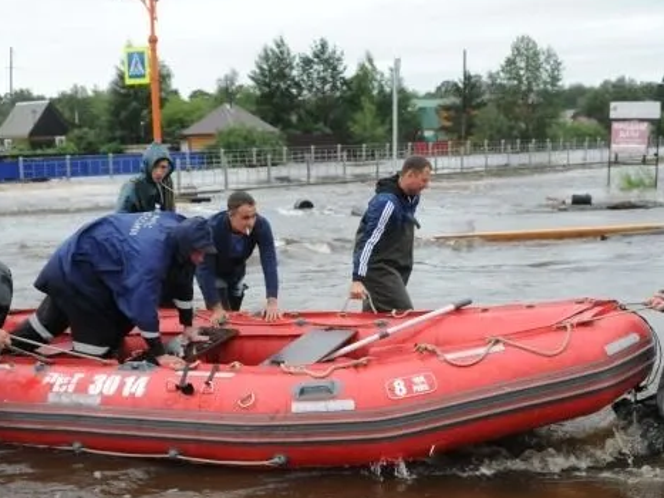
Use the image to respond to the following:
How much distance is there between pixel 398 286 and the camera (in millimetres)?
6582

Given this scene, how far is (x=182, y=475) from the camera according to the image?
5396 millimetres

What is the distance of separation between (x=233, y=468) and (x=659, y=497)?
2321mm

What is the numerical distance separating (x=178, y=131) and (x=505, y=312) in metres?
57.1

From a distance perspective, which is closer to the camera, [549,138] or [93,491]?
[93,491]

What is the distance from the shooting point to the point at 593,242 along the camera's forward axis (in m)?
14.5

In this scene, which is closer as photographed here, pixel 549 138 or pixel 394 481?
pixel 394 481

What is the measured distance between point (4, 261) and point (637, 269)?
915 centimetres

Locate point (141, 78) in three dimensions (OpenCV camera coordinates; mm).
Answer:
(-2585, -2304, 13088)

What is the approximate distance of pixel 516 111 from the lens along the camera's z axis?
61916mm

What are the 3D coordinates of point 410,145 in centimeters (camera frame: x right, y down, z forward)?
(352, -462, 4271)

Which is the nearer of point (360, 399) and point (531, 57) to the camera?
point (360, 399)

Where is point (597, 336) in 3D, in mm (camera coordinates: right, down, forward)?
(1431, 470, 5050)

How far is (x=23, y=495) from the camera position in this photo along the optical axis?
17.0 ft

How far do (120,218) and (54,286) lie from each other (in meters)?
0.61

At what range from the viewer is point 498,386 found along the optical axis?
16.3 ft

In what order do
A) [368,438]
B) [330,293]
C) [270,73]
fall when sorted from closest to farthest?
[368,438], [330,293], [270,73]

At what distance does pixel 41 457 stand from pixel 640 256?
30.8 feet

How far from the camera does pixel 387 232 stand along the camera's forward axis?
21.0 ft

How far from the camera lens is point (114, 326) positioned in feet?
19.5

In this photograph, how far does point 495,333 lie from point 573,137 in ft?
188

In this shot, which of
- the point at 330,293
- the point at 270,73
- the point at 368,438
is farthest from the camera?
the point at 270,73

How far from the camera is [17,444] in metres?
5.83
